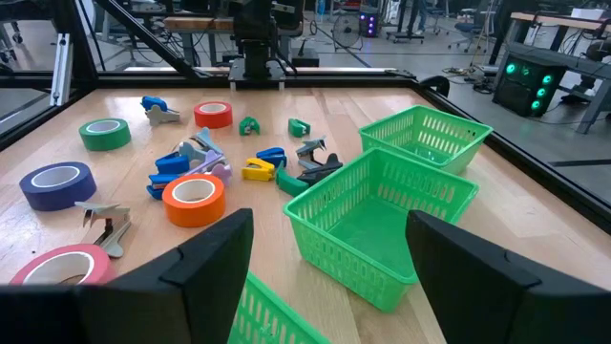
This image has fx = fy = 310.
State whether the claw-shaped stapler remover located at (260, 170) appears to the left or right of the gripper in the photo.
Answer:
left
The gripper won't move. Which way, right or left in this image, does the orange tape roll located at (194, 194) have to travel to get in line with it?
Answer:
right
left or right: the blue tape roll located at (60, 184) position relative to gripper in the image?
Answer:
left
